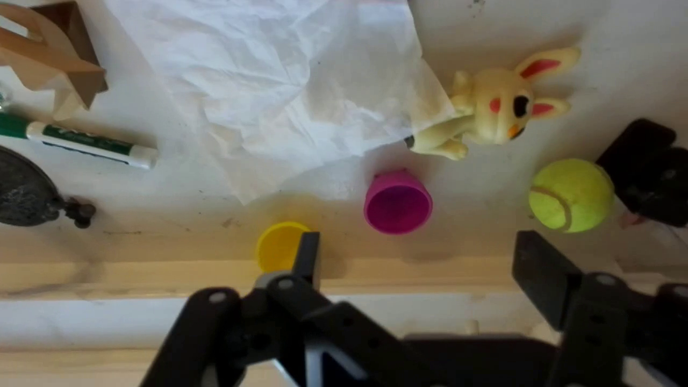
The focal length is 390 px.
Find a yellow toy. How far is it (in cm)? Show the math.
Pixel: (495, 104)
Endpoints: (483, 70), (508, 140)
Apparent span = √((508 − 483)² + (140 − 70)²) = 74 px
Actual span ≈ 5.3 cm
Distance = focal length × actual span ÷ apparent span = 390 × 5.3 ÷ 74 = 27.9 cm
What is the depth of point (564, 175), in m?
0.325
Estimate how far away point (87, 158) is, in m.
0.347
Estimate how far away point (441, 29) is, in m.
0.279
